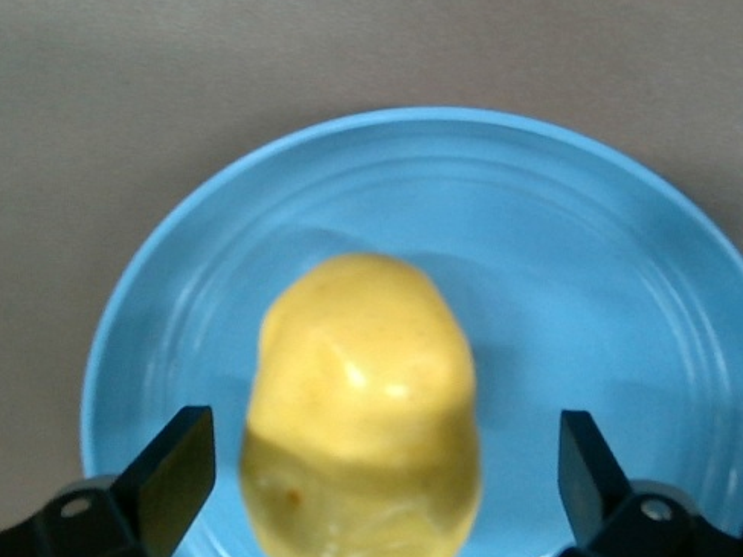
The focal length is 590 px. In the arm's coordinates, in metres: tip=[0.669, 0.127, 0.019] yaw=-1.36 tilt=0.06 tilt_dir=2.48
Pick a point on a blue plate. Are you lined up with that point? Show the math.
Blue plate: pixel (601, 298)
Going straight down, the gripper lands at: (392, 423)
Offset right in the image ≈ 0.061 m
Offset up in the image ≈ 0.031 m
Image right, in the arm's axes = (cos(yaw), sin(yaw)) = (cos(-1.36), sin(-1.36)) = (0.209, -0.978)
Image up, in the arm's axes = (-sin(yaw), cos(yaw)) = (0.978, 0.209)
Move = offset right · image right + offset up · image up = 0.061 · (0.209, -0.978) + 0.031 · (0.978, 0.209) = (0.043, -0.053) m
Goal = tip + move = (0.669, 0.127) + (0.043, -0.053) = (0.712, 0.074) m
Distance to move = √(0.043² + (-0.053)²) = 0.068 m
Lined up (within 0.02 m)? 0.068 ≥ 0.02, so no
